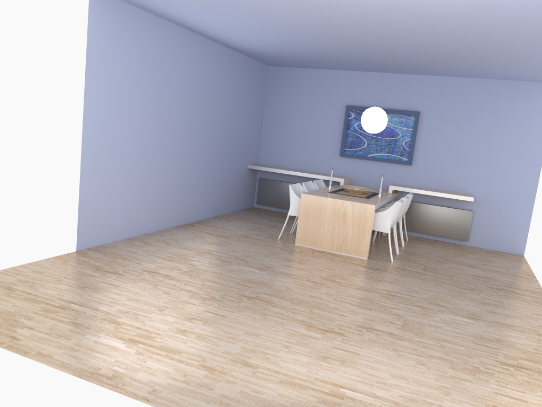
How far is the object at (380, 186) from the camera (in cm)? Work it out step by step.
Endpoints: (383, 175), (379, 198)
Real size ≈ 33.3 cm
Apparent size = √((383 - 379)² + (198 - 175)²) = 23 px
Focal length ≈ 470 px
Depth = focal length · real size / apparent size = 470 · 33.3 / 23 = 680.5 cm
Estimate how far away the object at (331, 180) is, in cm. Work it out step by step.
Endpoints: (332, 168), (329, 190)
Real size ≈ 35.2 cm
Apparent size = √((332 - 329)² + (190 - 168)²) = 22 px
Depth = focal length · real size / apparent size = 470 · 35.2 / 22 = 752.0 cm
